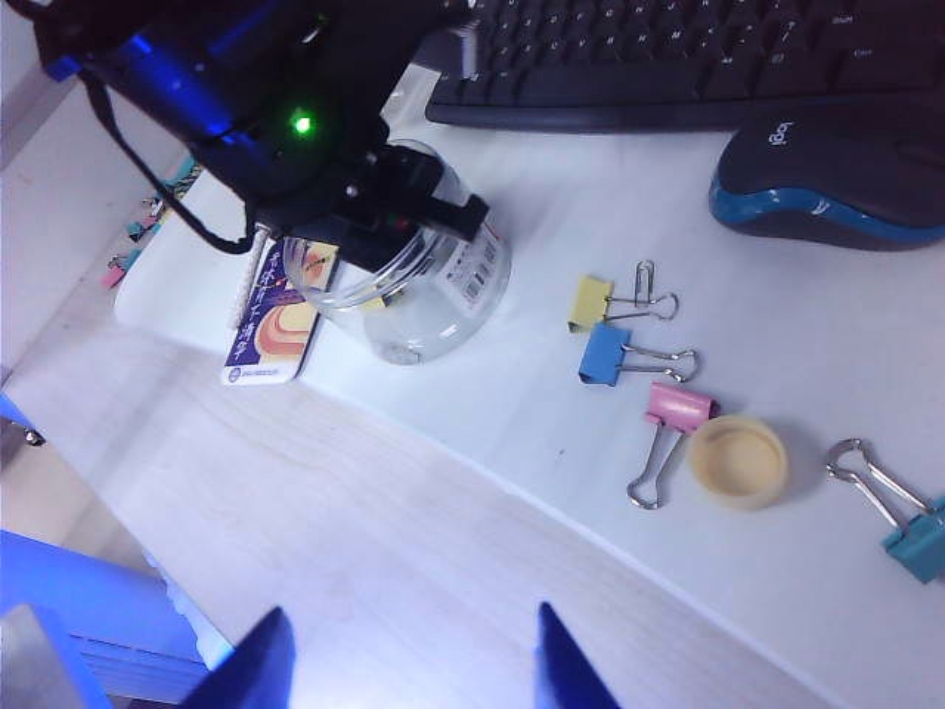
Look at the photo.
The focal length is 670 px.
Query: How far is it, along the gripper's heading, from the fingertips to the mouse seen at 848,176 in mm? Format: JSON
Result: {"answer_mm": 185}
Query: whats the distance gripper tips -> the blue clip seen at 609,346
Answer in mm. Format: JSON
Result: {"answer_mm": 211}
Query: What's the tool-frame vertical offset between the gripper's line and the mouse seen at 848,176 in mm? Format: JSON Use signs: + is up.
Result: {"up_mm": 7}
